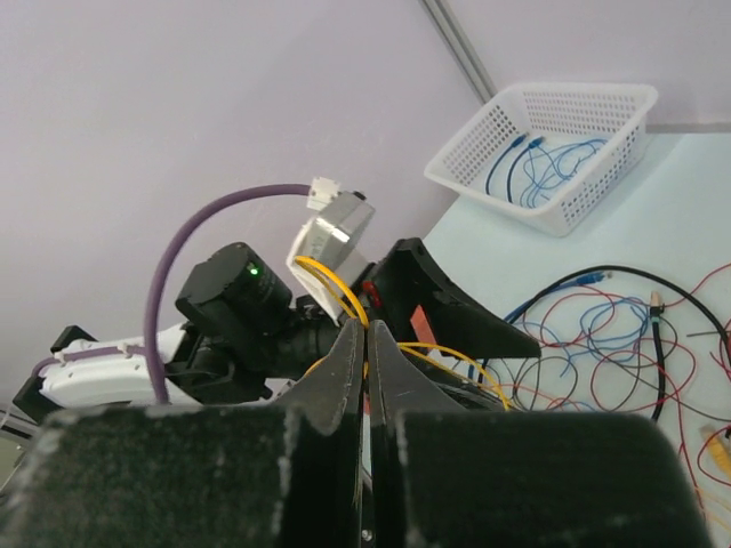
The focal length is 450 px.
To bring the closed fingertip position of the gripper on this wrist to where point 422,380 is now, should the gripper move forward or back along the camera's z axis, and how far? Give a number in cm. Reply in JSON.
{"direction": "back", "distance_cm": 5.8}

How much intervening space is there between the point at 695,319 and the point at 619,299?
0.286 ft

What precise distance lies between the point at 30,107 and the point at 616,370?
83.4cm

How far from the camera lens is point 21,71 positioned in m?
0.593

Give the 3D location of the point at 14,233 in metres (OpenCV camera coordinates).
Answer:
(-0.514, -0.063, 0.636)

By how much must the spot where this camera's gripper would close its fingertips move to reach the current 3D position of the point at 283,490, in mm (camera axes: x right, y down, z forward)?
(-5, -1, -117)

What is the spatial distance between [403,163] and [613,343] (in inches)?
21.14

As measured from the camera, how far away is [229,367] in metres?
0.343

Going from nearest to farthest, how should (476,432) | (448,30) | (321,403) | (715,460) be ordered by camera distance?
1. (476,432)
2. (321,403)
3. (715,460)
4. (448,30)

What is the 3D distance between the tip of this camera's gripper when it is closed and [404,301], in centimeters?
16.5

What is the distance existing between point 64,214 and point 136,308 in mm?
181

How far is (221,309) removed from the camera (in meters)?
0.291

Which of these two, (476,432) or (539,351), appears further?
(539,351)

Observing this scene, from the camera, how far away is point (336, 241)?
0.843 feet

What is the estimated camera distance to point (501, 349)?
0.319m

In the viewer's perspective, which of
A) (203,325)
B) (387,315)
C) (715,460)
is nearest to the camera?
(387,315)

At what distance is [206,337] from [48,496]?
0.332m

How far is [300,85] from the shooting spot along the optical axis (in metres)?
0.774

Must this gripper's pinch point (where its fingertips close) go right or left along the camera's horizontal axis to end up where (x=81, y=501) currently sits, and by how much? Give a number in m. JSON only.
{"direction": "left", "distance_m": 0.018}

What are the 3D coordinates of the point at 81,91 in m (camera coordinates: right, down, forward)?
(-0.412, -0.264, 0.629)

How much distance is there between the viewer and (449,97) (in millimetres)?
924

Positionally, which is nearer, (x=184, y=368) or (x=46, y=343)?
(x=184, y=368)

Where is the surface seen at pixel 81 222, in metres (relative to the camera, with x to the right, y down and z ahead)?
(-0.439, -0.084, 0.672)

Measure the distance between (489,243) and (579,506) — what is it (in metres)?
0.792

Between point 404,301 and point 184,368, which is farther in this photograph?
point 184,368

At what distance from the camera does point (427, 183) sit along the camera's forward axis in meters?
0.952

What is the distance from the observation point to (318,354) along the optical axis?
311 millimetres
